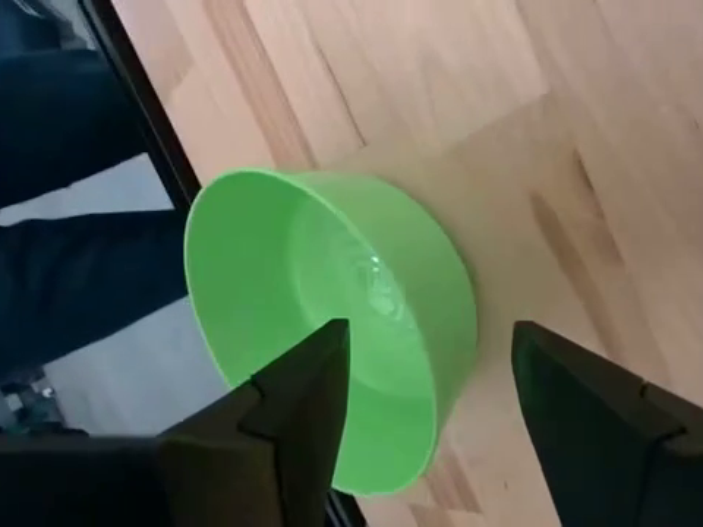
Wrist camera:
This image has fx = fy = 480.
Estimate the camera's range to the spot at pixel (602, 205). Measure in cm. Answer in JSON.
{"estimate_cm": 12}

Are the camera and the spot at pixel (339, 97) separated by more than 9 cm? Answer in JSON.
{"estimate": true}

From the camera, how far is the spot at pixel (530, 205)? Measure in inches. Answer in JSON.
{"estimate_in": 5}

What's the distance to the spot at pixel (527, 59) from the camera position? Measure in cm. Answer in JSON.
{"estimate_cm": 12}

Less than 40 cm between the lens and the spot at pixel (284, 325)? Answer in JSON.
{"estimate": true}

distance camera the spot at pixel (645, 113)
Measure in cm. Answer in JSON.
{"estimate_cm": 10}

